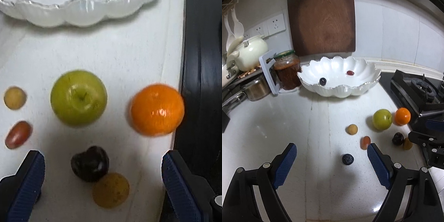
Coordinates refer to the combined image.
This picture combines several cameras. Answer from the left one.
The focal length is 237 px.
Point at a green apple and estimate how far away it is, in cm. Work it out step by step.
Location: (79, 97)
Edge pixels: (50, 98), (107, 98)
Size in the image = 107 - 50 = 57 px
True size: about 4.6 cm
Depth = focal length * true size / size in the image = 237 * 4.6 / 57 = 19.1 cm
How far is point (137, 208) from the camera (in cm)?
16.3
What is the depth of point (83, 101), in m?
0.184
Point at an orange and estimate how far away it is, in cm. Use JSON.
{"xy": [157, 109], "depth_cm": 17.7}
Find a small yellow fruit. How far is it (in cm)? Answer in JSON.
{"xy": [110, 189], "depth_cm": 15.5}
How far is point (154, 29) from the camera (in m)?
0.289
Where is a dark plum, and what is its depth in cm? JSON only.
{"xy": [90, 163], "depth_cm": 16.8}
